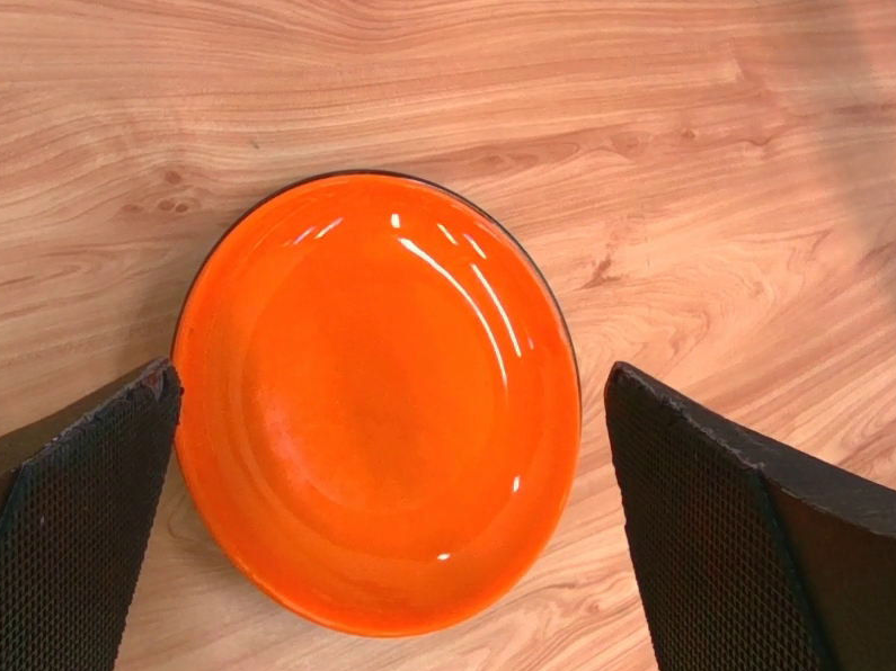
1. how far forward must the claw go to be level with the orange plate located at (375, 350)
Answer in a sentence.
Ignoring sideways offset, the orange plate located at (375, 350) is ahead of the fingertips along the tool axis by 6.8 centimeters.
